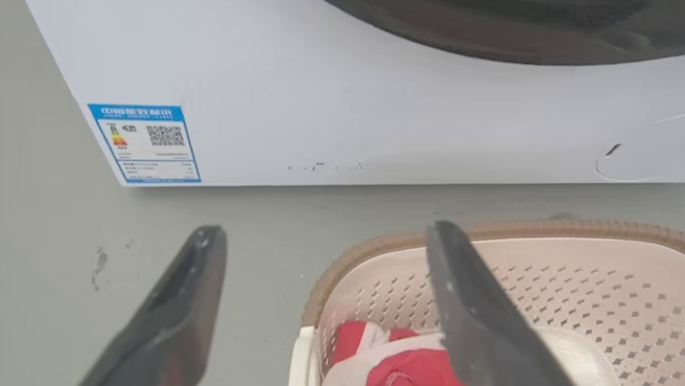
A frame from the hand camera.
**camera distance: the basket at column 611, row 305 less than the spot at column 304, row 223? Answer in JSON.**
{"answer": true}

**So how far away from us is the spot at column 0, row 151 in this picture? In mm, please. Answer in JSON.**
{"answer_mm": 540}

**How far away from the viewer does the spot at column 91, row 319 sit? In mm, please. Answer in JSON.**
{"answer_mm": 447}

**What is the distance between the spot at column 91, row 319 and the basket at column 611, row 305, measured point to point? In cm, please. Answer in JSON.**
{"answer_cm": 44.3}

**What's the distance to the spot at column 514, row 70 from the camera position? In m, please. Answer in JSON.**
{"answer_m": 0.382}

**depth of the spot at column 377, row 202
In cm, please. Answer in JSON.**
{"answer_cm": 53.2}

